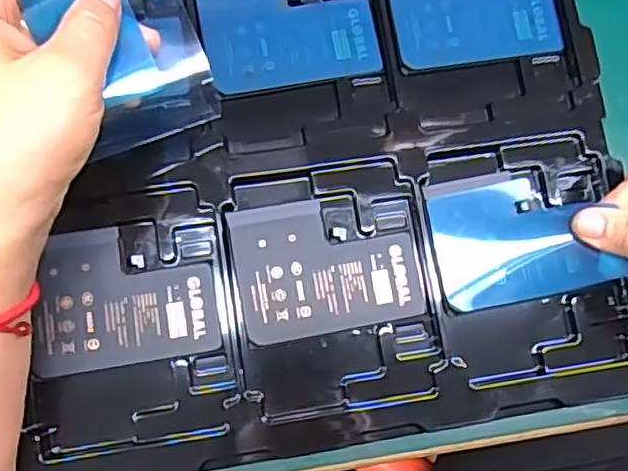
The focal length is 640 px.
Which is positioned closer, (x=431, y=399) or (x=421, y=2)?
(x=431, y=399)

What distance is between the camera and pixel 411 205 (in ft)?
1.067

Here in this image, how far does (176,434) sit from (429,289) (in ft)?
0.459

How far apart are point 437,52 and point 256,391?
0.199 meters

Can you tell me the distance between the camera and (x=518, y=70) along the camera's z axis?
13.50 inches

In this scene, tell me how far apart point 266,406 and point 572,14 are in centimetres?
26.2

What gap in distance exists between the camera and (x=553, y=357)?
31.7cm

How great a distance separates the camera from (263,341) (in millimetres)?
310

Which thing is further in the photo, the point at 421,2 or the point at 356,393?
the point at 421,2

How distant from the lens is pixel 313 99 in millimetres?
334

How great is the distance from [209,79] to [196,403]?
0.525 feet

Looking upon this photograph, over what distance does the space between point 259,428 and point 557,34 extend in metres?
0.258

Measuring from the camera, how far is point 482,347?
1.049ft

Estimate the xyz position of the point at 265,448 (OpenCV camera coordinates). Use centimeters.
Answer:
(-2.3, 9.9, 29.9)

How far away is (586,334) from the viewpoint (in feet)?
1.054

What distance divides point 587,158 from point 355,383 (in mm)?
168

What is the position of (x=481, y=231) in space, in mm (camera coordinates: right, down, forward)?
(86, -2, 327)

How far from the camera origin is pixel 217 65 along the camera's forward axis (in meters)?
0.328

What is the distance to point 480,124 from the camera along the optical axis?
33.6cm

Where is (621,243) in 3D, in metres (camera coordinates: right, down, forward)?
(0.143, 0.004, 0.296)
